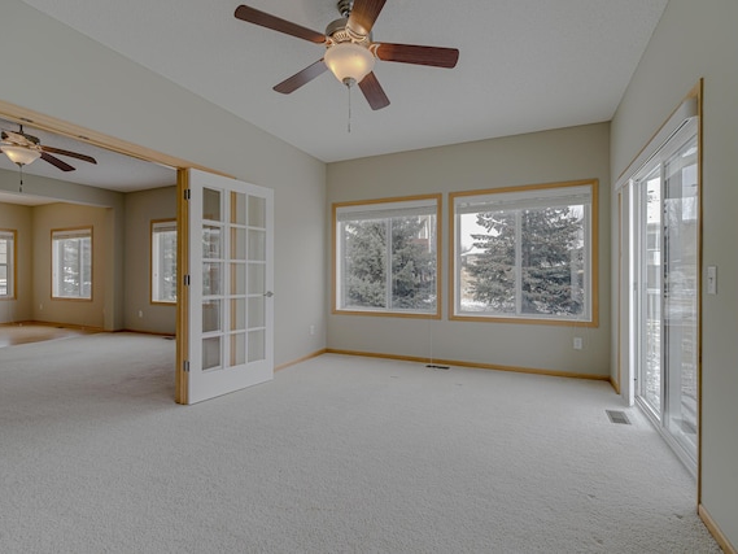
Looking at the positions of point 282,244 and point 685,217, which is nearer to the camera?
point 685,217

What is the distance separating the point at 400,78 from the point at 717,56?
6.90 ft

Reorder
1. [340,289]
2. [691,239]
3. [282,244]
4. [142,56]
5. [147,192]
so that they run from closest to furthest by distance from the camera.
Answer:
[691,239] < [142,56] < [282,244] < [340,289] < [147,192]

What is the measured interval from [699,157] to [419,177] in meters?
3.30

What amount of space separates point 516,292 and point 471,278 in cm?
56

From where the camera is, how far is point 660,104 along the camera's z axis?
7.65 ft

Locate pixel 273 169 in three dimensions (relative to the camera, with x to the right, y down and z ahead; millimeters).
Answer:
(-1124, -1270, 4396)

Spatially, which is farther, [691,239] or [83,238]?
[83,238]

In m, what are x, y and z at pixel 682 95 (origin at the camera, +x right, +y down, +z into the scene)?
(1.74, -1.00, 1.99)

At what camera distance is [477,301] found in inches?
180

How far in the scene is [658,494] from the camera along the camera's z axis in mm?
1888

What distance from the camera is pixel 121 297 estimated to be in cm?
762

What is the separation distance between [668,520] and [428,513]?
1.12 m

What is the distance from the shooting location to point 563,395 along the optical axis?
3.47 m

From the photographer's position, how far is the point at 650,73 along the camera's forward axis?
99.3 inches

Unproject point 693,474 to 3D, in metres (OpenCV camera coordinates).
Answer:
(1.84, 1.12, 2.04)

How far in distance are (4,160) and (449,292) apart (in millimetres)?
6622

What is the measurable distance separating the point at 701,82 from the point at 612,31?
3.35ft

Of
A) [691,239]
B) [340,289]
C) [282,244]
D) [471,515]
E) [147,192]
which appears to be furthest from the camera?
[147,192]

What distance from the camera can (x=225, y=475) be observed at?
2148 millimetres

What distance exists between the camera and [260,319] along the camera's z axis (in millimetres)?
4070

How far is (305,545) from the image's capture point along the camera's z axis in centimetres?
158
